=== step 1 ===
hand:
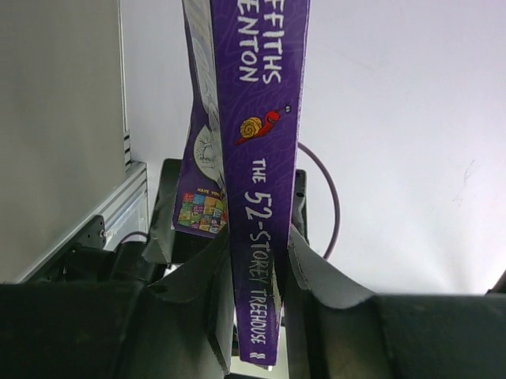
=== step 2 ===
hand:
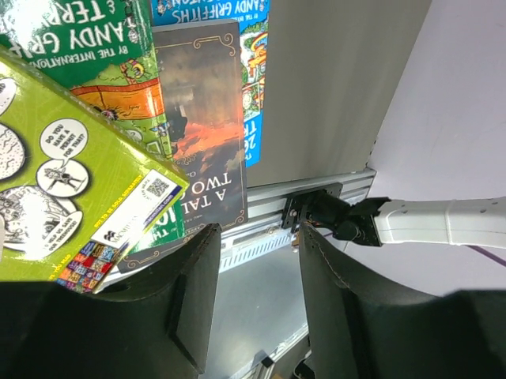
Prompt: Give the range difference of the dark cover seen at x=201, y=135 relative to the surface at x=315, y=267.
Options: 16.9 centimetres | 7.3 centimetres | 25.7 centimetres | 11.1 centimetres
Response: 16.9 centimetres

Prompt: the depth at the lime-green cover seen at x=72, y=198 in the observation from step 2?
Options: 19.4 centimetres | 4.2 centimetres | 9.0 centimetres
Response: 19.4 centimetres

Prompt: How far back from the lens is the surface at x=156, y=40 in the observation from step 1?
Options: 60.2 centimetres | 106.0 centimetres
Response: 60.2 centimetres

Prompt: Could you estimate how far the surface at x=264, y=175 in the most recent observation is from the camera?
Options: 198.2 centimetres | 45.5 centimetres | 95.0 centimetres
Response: 45.5 centimetres

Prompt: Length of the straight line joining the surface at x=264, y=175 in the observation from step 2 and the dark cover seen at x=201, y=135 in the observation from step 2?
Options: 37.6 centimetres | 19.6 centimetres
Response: 19.6 centimetres

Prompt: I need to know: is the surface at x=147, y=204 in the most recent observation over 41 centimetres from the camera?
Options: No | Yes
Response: No

